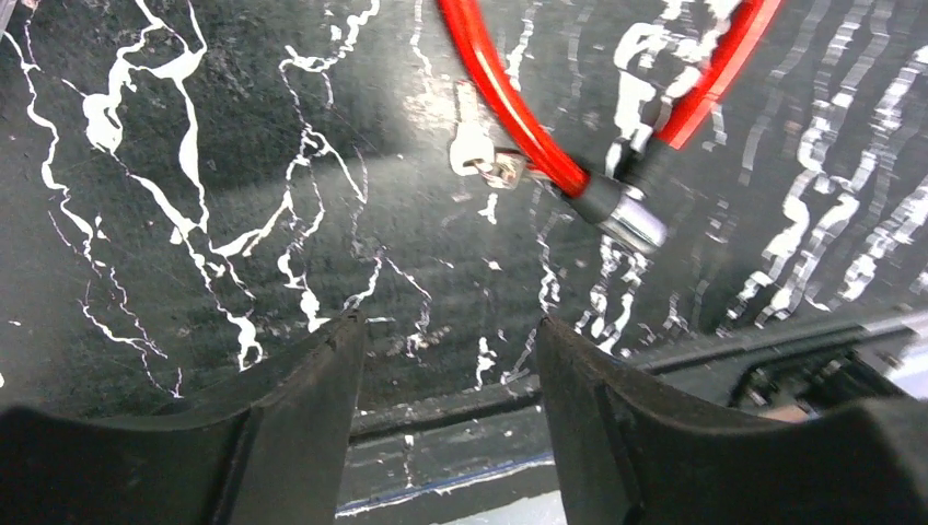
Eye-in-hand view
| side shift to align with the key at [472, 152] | right by 0.010 m |
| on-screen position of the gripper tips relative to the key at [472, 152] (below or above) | below |
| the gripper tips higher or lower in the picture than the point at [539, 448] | higher |
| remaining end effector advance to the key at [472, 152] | 0.096 m |
